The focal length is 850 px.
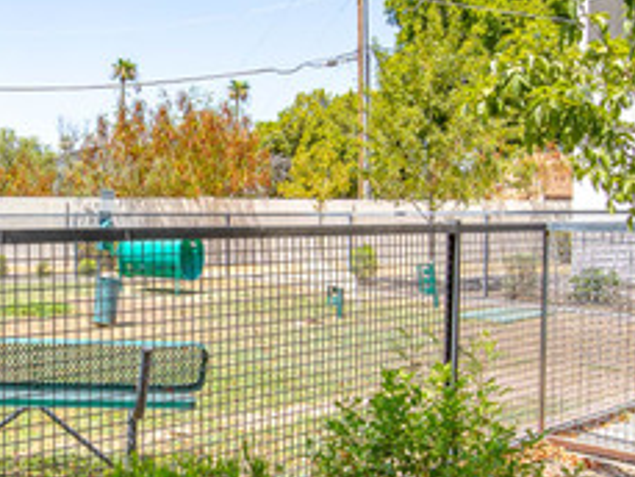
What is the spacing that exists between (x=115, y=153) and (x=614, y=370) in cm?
2453

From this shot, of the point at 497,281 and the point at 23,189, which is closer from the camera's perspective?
the point at 497,281

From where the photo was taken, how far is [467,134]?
18597mm

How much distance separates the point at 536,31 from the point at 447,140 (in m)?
14.7

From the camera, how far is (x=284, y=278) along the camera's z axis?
435cm

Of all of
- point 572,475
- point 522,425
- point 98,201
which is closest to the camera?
point 572,475

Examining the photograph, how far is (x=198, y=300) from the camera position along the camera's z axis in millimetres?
3996

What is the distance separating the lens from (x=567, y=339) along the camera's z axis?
287 inches

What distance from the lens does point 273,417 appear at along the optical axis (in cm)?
595

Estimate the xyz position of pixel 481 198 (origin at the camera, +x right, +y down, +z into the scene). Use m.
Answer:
(3.36, -0.87, 20.02)

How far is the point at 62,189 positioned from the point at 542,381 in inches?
1302

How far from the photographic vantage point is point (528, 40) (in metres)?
3.96

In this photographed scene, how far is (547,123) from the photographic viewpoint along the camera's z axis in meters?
3.86

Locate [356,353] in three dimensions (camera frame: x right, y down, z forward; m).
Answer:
(0.17, 0.63, 4.75)

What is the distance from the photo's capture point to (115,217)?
2160cm

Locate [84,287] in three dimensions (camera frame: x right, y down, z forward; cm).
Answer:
(-99, 21, 346)

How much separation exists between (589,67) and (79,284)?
2.40 m

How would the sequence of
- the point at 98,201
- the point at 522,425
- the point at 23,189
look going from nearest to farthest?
the point at 522,425 < the point at 98,201 < the point at 23,189

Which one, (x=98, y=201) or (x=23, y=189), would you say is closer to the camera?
(x=98, y=201)

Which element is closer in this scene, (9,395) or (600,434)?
(9,395)

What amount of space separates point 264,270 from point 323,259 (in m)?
0.43

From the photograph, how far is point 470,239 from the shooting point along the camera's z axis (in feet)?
18.4

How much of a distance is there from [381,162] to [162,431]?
13.9m
